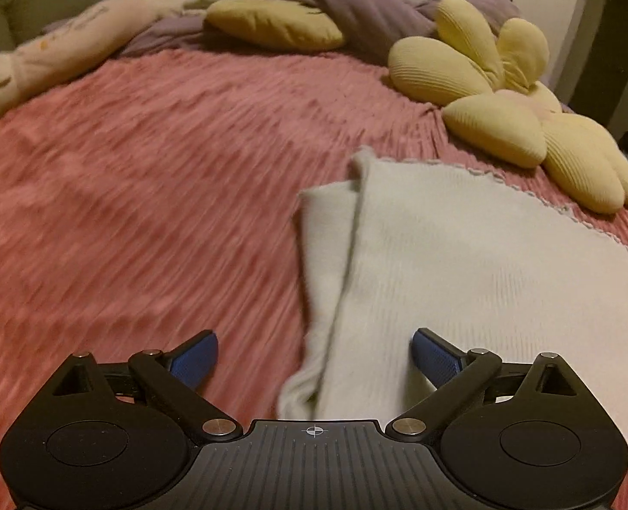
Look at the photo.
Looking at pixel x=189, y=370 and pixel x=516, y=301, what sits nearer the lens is pixel x=189, y=370.
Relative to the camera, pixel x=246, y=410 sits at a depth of 137 mm.
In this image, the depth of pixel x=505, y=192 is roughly 272 mm.
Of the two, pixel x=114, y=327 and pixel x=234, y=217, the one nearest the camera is pixel x=114, y=327.
